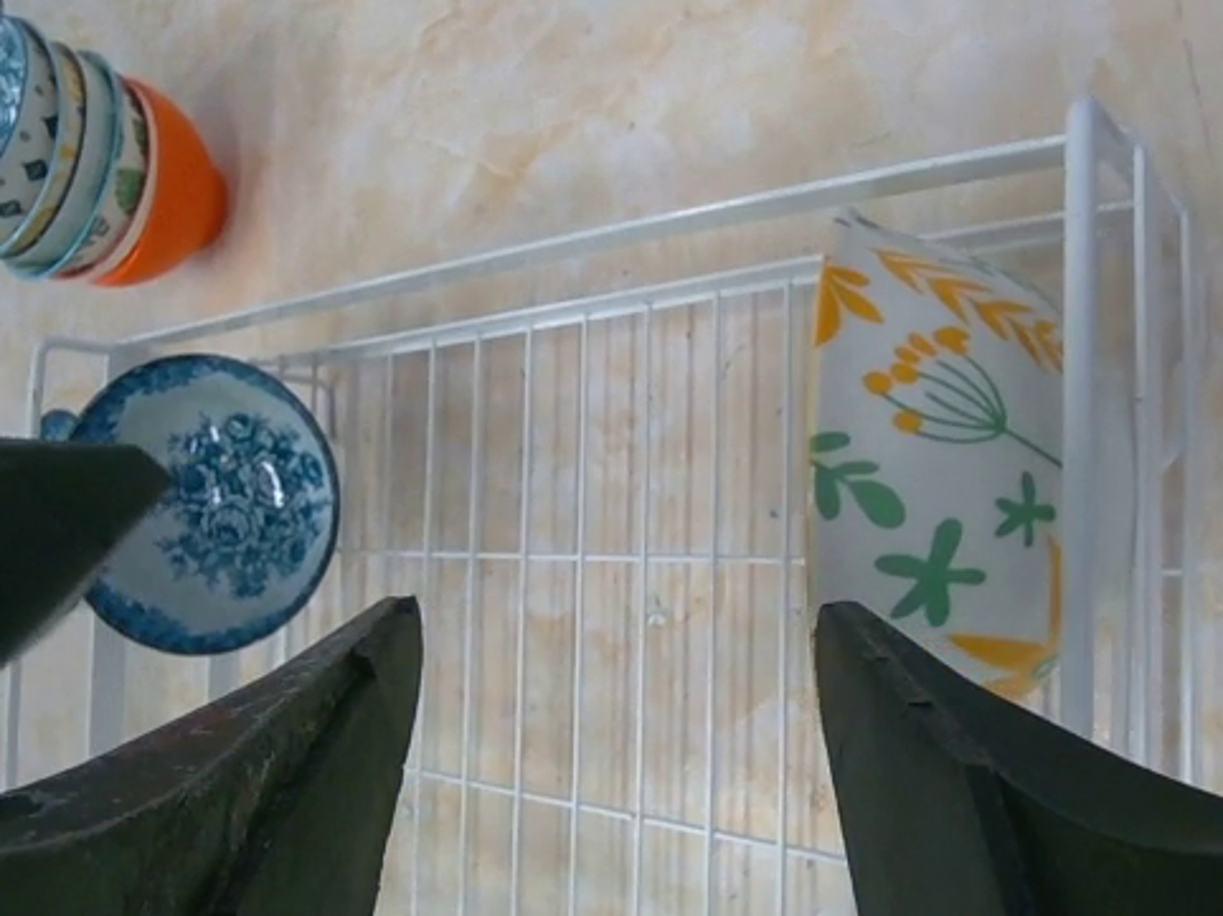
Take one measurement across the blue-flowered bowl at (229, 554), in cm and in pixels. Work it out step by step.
Real size ≈ 11.9 cm
Edge pixels: (165, 357), (241, 644)
Apparent size = √((241 − 165)² + (644 − 357)²) = 297 px
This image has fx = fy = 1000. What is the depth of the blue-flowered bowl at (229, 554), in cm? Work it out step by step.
Distance from the camera = focal length × real size ÷ apparent size = 1000 × 11.9 ÷ 297 = 40.1 cm
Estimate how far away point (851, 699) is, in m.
0.13
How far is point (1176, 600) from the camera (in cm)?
27.2
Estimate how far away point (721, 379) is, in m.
0.36
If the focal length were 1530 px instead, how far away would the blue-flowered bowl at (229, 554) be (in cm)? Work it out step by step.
Distance from the camera = focal length × real size ÷ apparent size = 1530 × 11.9 ÷ 297 = 61.3 cm
